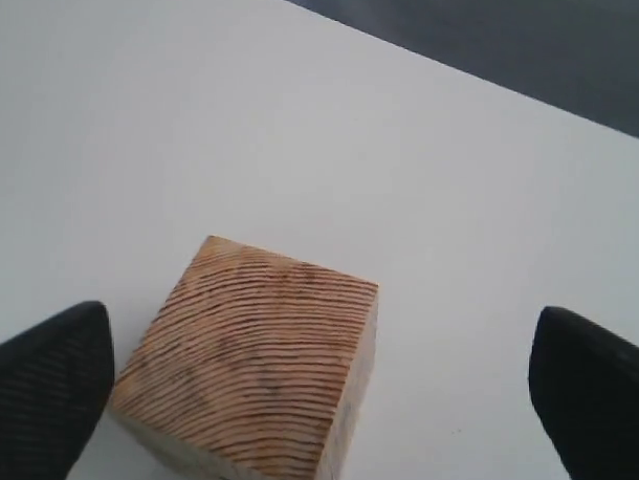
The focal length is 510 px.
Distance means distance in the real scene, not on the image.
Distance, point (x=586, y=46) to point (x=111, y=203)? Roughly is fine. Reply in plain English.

roughly 751mm

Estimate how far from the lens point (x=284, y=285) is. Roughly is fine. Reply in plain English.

It's roughly 207mm from the lens.

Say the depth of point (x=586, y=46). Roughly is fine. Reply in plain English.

About 784mm from the camera.

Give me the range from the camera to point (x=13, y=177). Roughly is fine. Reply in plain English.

Estimated at 353mm.

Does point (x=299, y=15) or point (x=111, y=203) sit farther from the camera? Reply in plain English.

Point (x=299, y=15).

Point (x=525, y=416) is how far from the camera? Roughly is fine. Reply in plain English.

About 247mm.

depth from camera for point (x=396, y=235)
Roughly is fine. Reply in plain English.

315mm.

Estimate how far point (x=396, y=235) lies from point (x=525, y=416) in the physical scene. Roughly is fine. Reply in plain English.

Estimated: 120mm.

